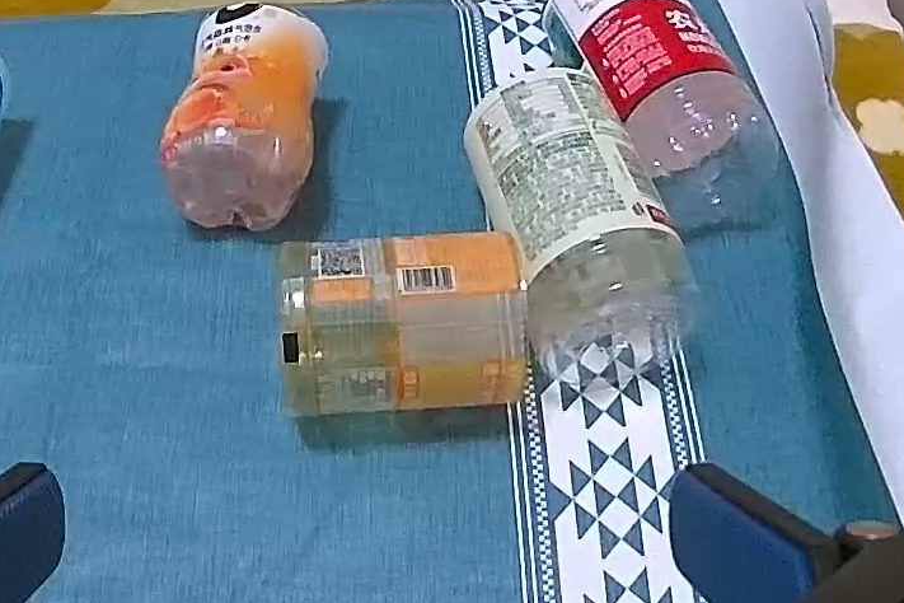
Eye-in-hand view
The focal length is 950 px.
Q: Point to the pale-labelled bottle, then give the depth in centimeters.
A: (x=581, y=218), 30.5 centimeters
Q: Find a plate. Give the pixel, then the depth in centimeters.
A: I don't see any plate in this image.
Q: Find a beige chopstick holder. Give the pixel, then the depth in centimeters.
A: I can't see the beige chopstick holder here.
